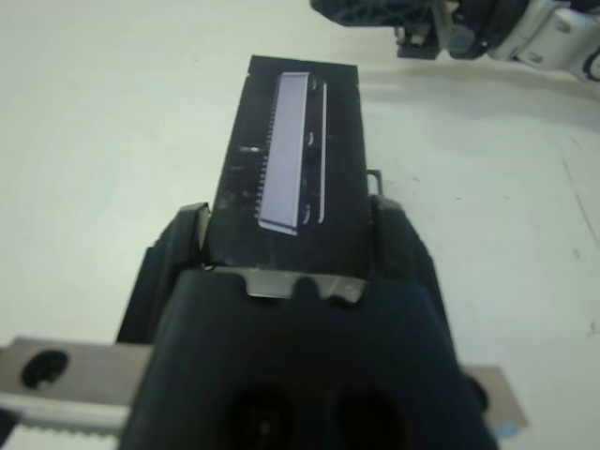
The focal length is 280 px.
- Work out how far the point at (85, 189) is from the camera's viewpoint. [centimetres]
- 21.0 cm
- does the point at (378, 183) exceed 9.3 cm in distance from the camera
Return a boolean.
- True
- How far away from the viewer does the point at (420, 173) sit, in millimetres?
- 213 mm
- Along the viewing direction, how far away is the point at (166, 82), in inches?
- 10.0 in
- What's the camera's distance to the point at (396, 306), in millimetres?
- 54 mm
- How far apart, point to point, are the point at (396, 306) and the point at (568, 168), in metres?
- 0.258 m
